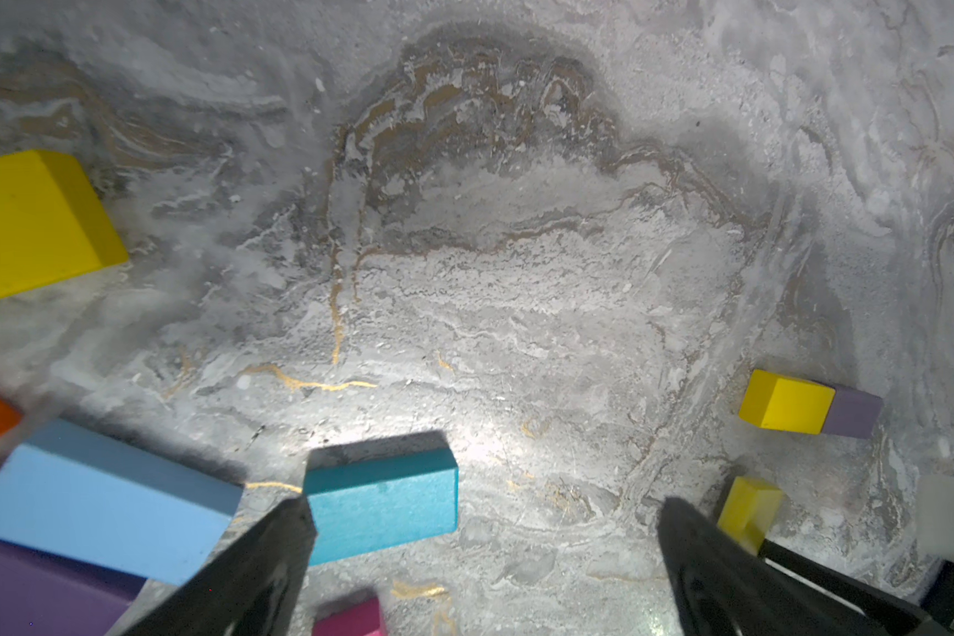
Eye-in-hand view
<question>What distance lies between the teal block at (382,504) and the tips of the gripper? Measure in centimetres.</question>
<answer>6.6 centimetres</answer>
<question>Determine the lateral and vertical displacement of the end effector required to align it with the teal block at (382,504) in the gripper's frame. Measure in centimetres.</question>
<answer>4.0 centimetres to the left / 3.9 centimetres down</answer>
